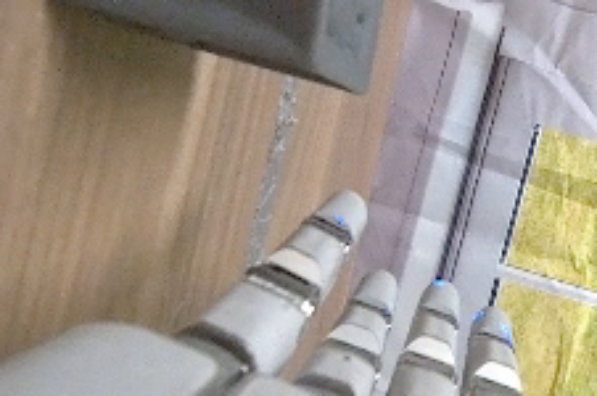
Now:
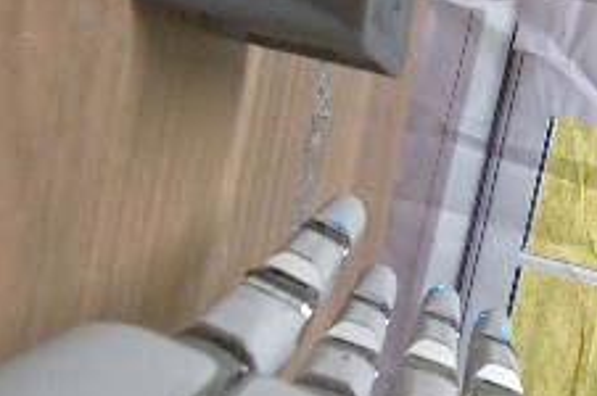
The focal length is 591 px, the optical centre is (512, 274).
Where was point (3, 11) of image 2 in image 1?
out of view
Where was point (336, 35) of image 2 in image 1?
[284, 49]
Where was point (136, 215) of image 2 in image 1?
[51, 242]
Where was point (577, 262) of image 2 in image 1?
[557, 277]
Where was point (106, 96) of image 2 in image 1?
[10, 111]
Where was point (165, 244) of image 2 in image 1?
[90, 271]
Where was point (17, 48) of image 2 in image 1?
out of view
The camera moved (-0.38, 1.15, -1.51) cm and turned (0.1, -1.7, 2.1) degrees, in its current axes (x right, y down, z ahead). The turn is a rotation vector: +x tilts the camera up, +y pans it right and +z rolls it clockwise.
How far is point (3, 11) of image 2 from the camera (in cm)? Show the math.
In image 1: out of view, so can't triangulate
Estimated depth ≈ 10.2 cm
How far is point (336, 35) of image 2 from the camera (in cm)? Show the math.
In image 1: (284, 49)
Lens distortion: small, but non-square pixels can throw off triangulation
Estimated depth ≈ 13.8 cm
